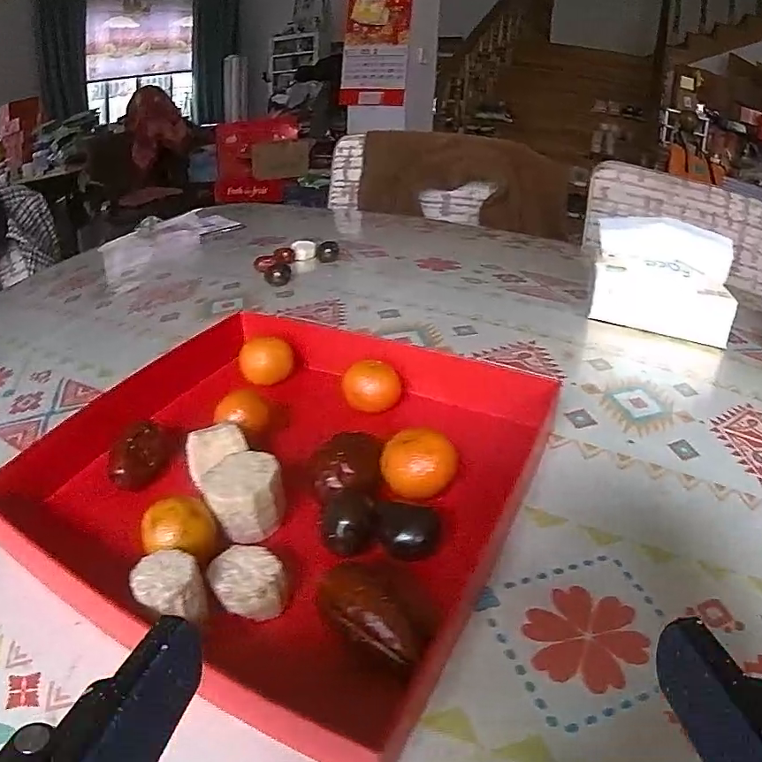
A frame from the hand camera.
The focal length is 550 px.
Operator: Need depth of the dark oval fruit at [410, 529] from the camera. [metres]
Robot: 0.224 m
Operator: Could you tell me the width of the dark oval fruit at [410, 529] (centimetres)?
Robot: 2.6 cm
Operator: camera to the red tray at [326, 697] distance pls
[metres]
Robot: 0.180 m
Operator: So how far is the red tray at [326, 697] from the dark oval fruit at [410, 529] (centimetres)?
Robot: 7.7 cm
